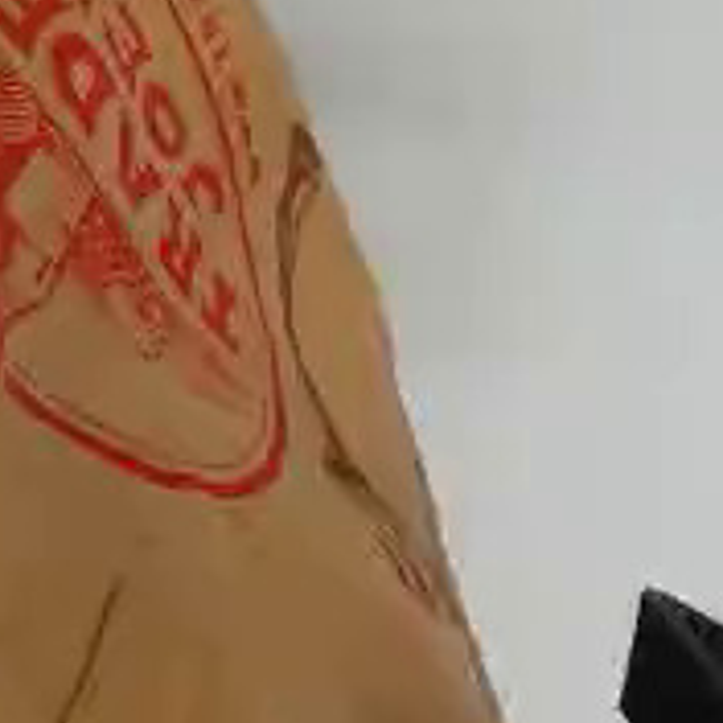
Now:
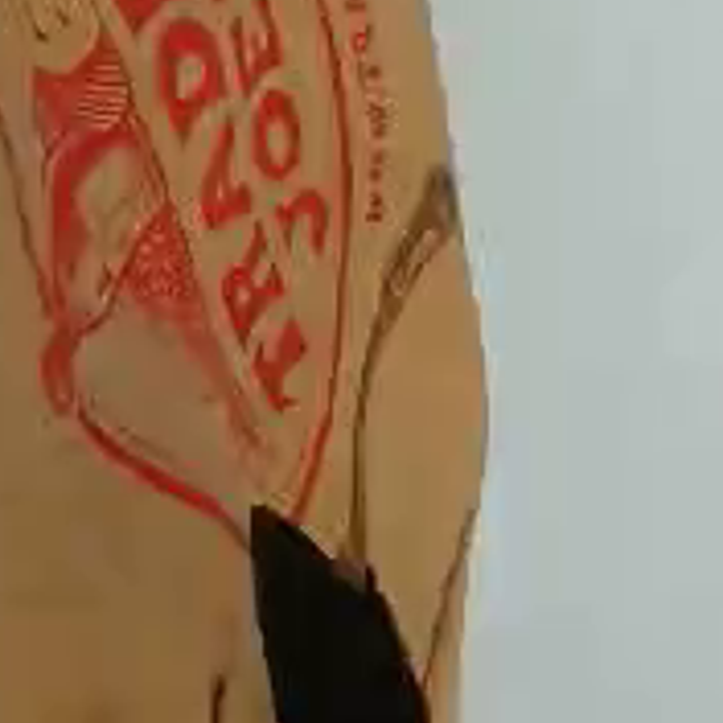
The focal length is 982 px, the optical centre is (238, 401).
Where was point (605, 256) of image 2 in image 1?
out of view
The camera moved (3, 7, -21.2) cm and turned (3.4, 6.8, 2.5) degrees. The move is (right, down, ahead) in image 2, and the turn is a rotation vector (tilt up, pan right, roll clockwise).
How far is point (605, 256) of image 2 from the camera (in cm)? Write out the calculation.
In image 1: out of view, so can't triangulate
Estimated depth ≈ 65.3 cm
